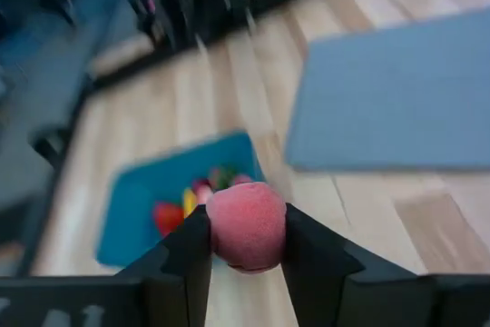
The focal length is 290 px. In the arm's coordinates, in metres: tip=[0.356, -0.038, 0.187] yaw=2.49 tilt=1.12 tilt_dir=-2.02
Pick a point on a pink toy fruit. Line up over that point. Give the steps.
Pink toy fruit: at (247, 226)
Where the gripper would land: (243, 217)
Gap right in the picture ≈ 0.005 m
Gap up in the picture ≈ -0.012 m
Picture right, in the arm's axes = (cos(yaw), sin(yaw)) = (cos(2.49), sin(2.49)) = (-0.795, 0.606)
Picture up, in the arm's axes = (-sin(yaw), cos(yaw)) = (-0.606, -0.795)
Move = gap right × picture right + gap up × picture up = 0.005 × (-0.795, 0.606) + (-0.012) × (-0.606, -0.795) = (0.003, 0.013) m
Target = tip + move = (0.356, -0.038) + (0.003, 0.013) = (0.359, -0.025) m
Length of the move = √(0.003² + 0.013²) = 0.013 m
Lined up before moving (within 0.02 m)? 0.013 < 0.02, so yes
